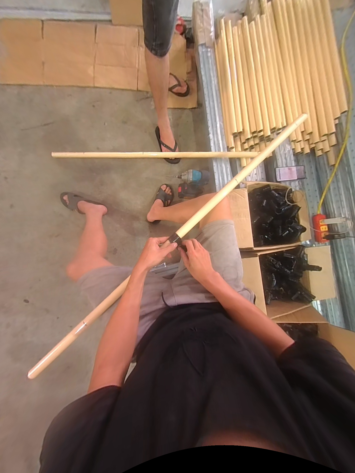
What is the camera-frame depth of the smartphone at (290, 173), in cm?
81.5
